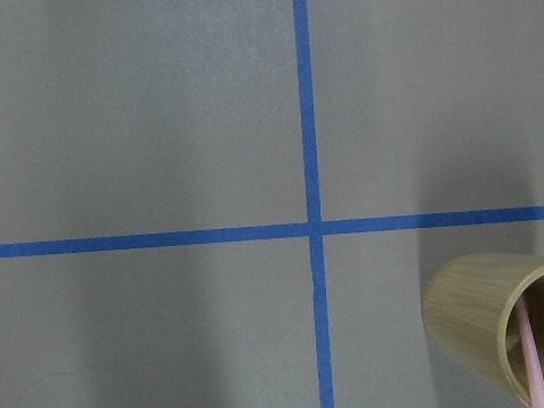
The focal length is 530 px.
the point at [348, 261] depth (from camera) = 384 millimeters
measured depth of the point at [254, 108] = 389 millimeters
Distance (the point at [364, 184], the point at [406, 32]) = 116 millimeters
3D distance between the point at [254, 108] and the point at [348, 261] = 131 millimeters
the point at [342, 138] camera depth = 389 millimeters
the point at [335, 169]–the point at [90, 202] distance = 182 millimeters
